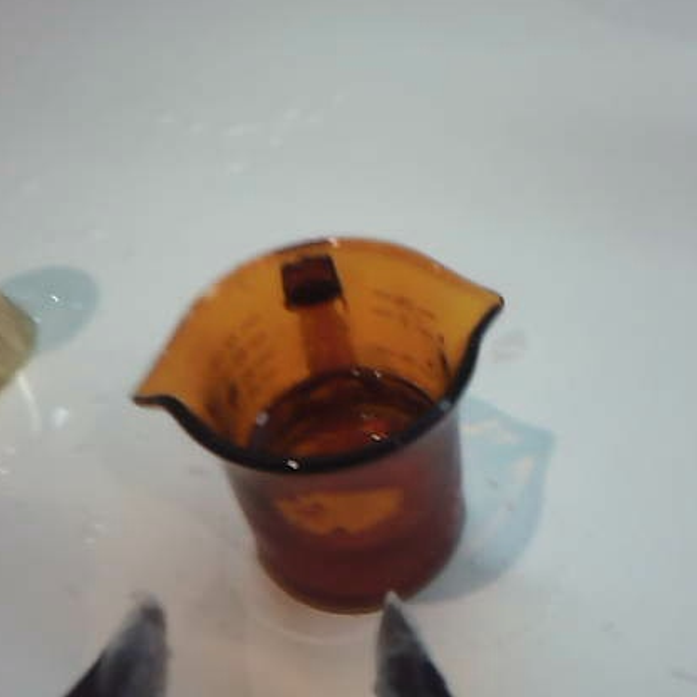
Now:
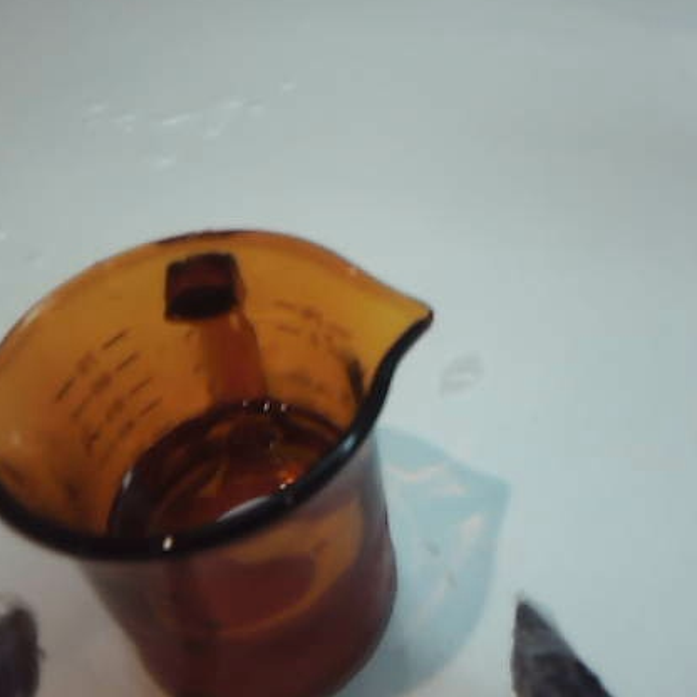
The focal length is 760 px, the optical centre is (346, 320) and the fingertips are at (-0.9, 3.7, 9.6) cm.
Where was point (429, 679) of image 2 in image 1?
[495, 579]
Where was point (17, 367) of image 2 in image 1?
[183, 344]
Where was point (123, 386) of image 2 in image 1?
[254, 357]
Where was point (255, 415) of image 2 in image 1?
[349, 380]
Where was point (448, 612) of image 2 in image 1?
[508, 530]
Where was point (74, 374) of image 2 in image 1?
[222, 348]
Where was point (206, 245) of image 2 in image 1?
[313, 250]
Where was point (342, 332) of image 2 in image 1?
[429, 315]
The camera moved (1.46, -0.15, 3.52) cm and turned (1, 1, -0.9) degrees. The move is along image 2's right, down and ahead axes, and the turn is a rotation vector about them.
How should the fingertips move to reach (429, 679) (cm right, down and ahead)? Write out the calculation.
Match in image 1: (495, 579)
Lens distortion: small
Without the rotation = (495, 579) rotated by (-1, -1, 0.9) degrees = (478, 595)
Shift in y = 595 − 679 = -84 px
Pixels from centre = 595 − 320 = 275 px
Depth = (focal length × move down − pixels from centre × move ahead) / shift = (760 × (-0.15) − 275 × 3.52) / (-84) = (-114 − 968) / (-84) = -1082 / (-84) = 12.9 cm
Right of the camera = (x − centre x) × depth / focal length = (429 − 346) × 12.9 / 760 = 1.4 cm
Down from the camera = (y − centre y) × depth / focal length = (679 − 320) × 12.9 / 760 = 6.1 cm
Offset = (right, down, depth) − fingertips = (1.4, 6.1, 12.9) − (-0.9, 3.7, 9.6) = (2.3, 2.4, 3.3) cm
Between the fingers? no
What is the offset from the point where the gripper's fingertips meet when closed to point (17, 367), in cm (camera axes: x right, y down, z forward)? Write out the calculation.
Match in image 1: (183, 344)
Lens distortion: small
Without the rotation = (183, 344) rotated by (-1, -1, 0.9) degrees = (168, 355)
Shift in x = 168 − 17 = 151 px
Pixels from centre = 168 − 346 = -178 px
Depth = (focal length × move right − pixels from centre × move ahead) / shift = (760 × 1.46 − (-178) × 3.52) / 151 = (1109.6 − (-626.56)) / 151 = 1736.16 / 151 = 11.5 cm
Right of the camera = (x − centre x) × depth / focal length = (17 − 346) × 11.5 / 760 = -5.0 cm
Down from the camera = (y − centre y) × depth / focal length = (367 − 320) × 11.5 / 760 = 0.7 cm
Offset = (right, down, depth) − fingertips = (-5.0, 0.7, 11.5) − (-0.9, 3.7, 9.6) = (-4.1, -3.0, 1.9) cm
Between the fingers? no
